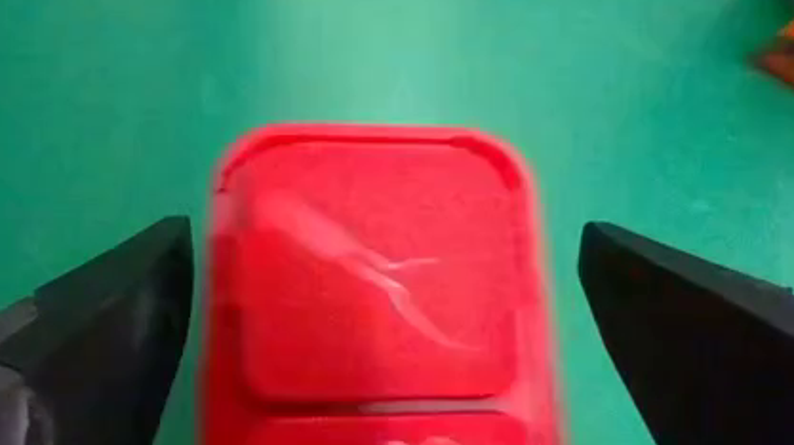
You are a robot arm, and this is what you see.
Q1. Camera distance of the red-capped spice tin at (374, 290)? Answer in a sentence.
A1. It's about 8.4cm away.

Q2. what sideways move puts the gripper in line with the red-capped spice tin at (374, 290)? Tell me briefly.
A2. Roughly 0.5cm left.

